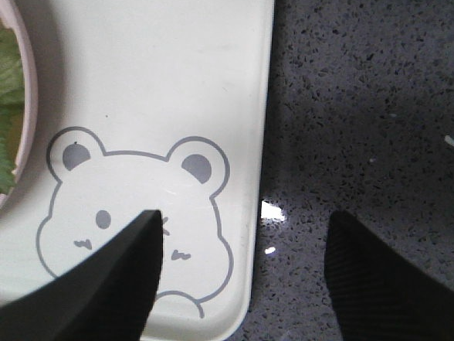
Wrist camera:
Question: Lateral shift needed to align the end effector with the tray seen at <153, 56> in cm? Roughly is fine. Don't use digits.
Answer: Left: five centimetres

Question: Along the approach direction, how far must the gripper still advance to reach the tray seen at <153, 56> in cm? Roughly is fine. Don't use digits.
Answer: Ten centimetres

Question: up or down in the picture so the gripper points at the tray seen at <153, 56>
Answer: Up

